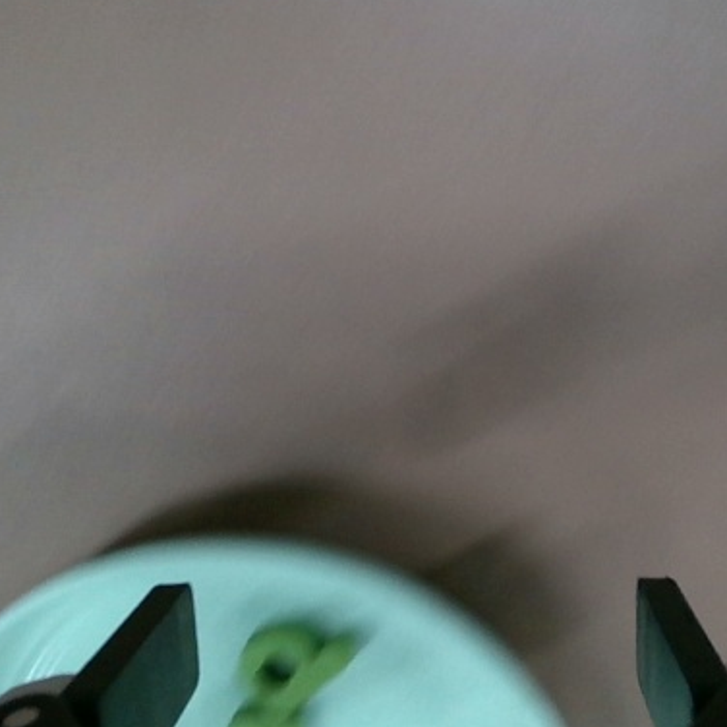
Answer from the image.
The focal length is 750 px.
Operator: Gripper-to-mint green plate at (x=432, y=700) alignment offset, please. Roughly is fine.
Robot: 0 mm to the right, then 64 mm down
Operator: After going 90 mm forward, am I still short of the mint green plate?
Robot: no
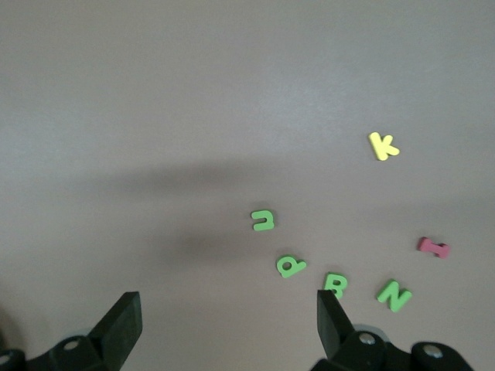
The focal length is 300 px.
Operator: After going 90 mm forward, am I still short of the small green letter at (x=336, y=282)?
Robot: yes
